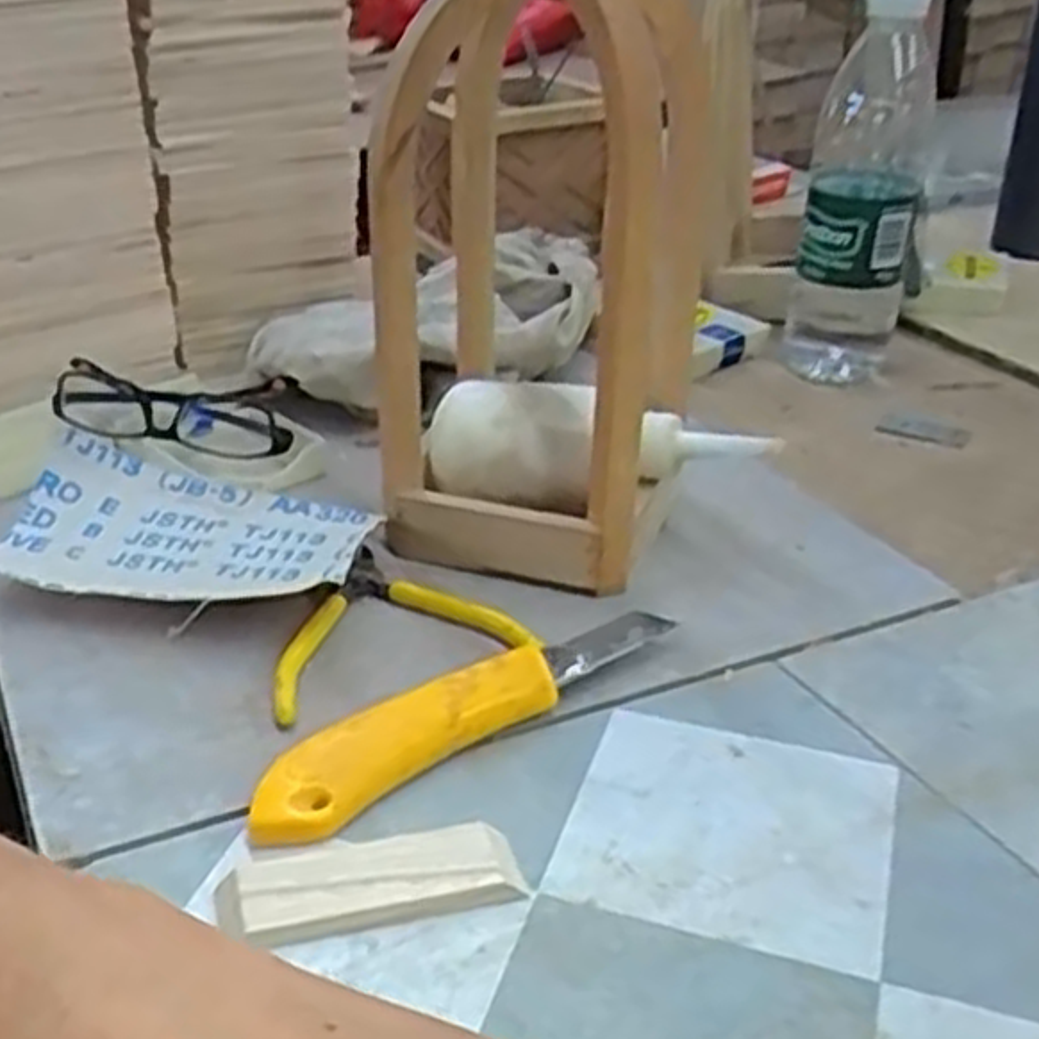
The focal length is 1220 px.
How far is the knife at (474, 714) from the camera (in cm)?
46.3
